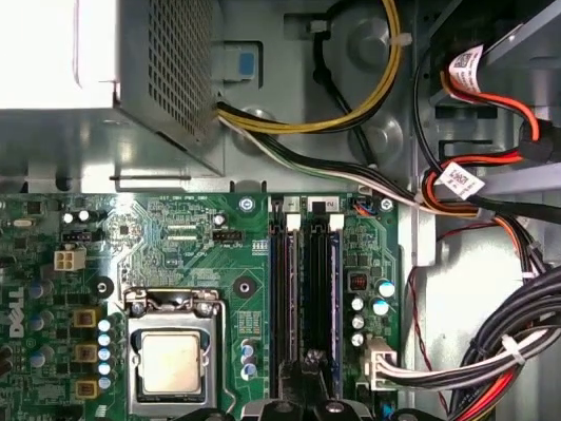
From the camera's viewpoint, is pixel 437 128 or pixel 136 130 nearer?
pixel 136 130

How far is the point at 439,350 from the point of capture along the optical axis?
0.232 m

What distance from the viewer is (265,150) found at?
21.0 cm

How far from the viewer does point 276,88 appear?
229mm

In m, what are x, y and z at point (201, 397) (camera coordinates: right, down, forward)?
(-0.041, 0.096, 0.213)

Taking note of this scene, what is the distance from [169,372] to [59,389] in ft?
0.201

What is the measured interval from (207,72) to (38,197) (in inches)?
4.59

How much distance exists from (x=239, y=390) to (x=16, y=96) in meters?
0.183

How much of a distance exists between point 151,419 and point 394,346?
132mm

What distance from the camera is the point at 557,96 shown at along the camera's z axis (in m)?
0.206

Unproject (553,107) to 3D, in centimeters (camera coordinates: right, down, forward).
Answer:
(14.7, -5.6, 22.4)

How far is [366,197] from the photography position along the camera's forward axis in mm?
217

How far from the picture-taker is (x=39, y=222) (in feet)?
0.714

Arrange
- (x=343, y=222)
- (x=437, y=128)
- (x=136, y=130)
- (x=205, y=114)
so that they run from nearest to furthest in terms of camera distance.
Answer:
(x=136, y=130) < (x=205, y=114) < (x=343, y=222) < (x=437, y=128)

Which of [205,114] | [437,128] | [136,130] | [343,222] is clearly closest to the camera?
[136,130]

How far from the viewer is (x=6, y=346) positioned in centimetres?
21.7

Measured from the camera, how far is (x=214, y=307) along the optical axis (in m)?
0.215

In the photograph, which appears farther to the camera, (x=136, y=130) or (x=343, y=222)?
(x=343, y=222)

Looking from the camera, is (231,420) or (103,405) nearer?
(231,420)

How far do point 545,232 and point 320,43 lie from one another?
15.8 cm

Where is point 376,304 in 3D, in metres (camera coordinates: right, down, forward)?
(0.049, 0.047, 0.210)

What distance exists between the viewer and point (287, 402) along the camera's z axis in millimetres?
111

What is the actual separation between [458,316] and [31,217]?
9.38 inches
